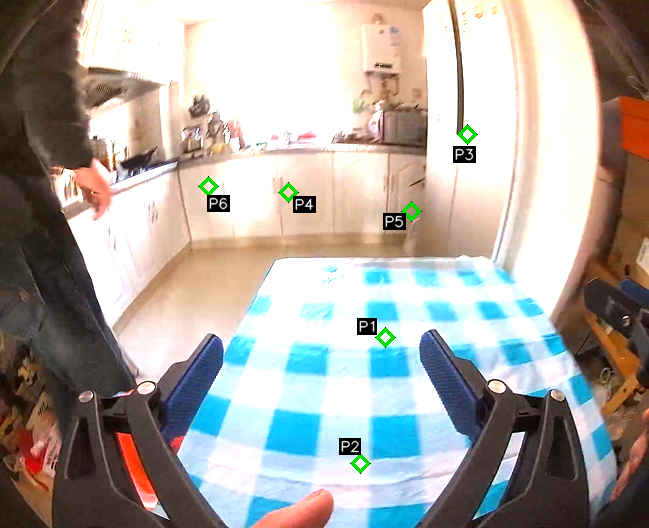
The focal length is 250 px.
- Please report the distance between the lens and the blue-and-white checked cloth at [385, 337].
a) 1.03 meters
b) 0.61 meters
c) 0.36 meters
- c) 0.36 meters
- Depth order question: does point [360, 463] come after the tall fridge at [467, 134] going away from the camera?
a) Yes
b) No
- b) No
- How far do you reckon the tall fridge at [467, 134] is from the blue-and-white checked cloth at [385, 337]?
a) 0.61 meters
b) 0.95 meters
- b) 0.95 meters
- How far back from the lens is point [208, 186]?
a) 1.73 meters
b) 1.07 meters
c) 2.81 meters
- a) 1.73 meters
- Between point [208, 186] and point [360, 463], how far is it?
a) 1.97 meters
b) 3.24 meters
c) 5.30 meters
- a) 1.97 meters
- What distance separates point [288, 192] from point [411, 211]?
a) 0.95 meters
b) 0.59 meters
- a) 0.95 meters
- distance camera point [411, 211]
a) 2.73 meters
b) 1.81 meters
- b) 1.81 meters
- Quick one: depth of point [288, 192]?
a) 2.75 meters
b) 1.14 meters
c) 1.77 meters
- c) 1.77 meters
